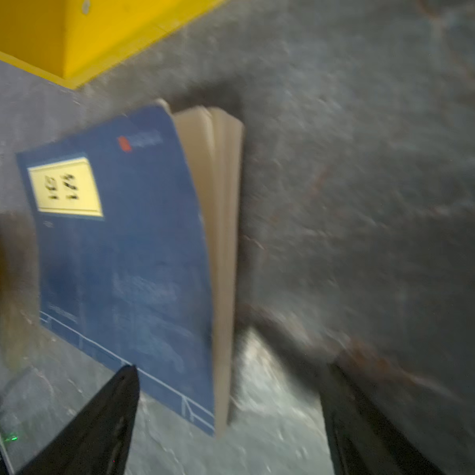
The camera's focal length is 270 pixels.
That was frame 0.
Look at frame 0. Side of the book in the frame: left.
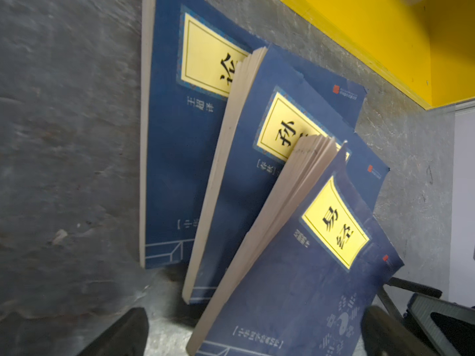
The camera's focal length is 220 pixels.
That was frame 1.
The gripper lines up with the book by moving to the right.
